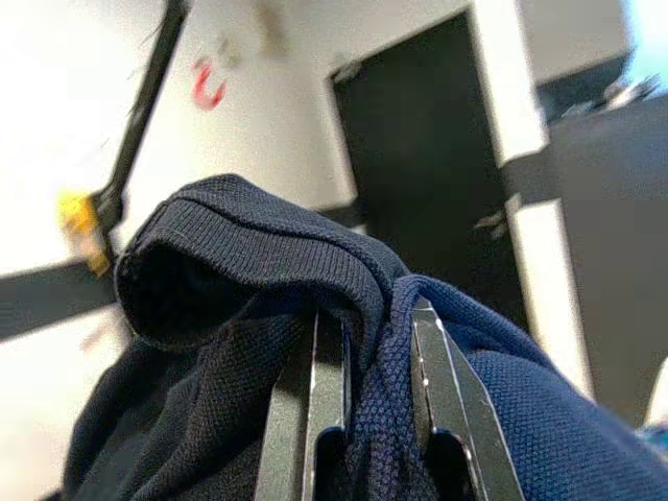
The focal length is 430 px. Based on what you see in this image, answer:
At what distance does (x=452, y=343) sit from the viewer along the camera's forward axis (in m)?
0.08

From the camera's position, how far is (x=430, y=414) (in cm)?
6.9

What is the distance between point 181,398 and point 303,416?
51 millimetres

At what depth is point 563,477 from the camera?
77mm

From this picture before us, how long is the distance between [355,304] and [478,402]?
0.03 metres

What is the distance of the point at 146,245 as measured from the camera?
93 mm

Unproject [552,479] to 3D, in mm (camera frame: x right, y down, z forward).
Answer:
(39, 41, 76)

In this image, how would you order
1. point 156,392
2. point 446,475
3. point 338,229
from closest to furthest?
point 446,475
point 338,229
point 156,392

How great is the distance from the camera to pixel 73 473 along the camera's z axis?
13.7cm

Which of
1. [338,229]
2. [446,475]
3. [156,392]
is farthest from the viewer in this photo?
[156,392]

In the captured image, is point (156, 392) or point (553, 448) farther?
point (156, 392)

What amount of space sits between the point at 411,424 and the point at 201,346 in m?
0.05

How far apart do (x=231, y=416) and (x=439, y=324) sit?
1.82 inches

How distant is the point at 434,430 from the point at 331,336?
0.086 feet

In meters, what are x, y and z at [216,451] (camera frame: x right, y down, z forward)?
(-0.024, 0.040, 0.086)

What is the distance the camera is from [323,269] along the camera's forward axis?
0.09 metres

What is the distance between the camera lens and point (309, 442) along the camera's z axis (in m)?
0.07

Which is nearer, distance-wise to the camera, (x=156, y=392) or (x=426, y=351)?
(x=426, y=351)

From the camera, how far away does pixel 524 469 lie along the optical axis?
0.08m

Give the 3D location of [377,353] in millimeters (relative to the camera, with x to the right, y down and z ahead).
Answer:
(8, 20, 84)

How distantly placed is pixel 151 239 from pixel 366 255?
46mm

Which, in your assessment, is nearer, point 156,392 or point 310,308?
point 310,308

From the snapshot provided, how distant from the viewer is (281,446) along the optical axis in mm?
67
